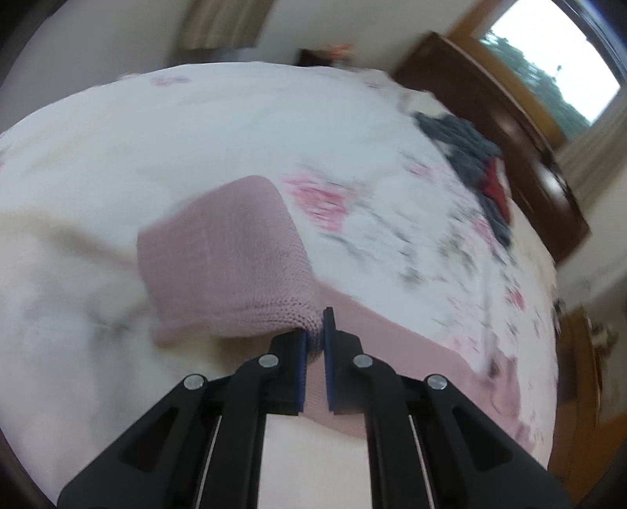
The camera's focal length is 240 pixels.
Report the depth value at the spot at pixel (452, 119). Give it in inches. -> It's 32.9 in away.
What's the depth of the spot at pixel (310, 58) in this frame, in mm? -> Looks like 1121 mm.
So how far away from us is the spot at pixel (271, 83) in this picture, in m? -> Approximately 0.460 m.
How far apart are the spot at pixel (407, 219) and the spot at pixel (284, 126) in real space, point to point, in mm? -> About 286 mm, straight-line.
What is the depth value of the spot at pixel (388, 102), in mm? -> Approximately 821 mm.
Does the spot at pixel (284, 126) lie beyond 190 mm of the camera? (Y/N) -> Y
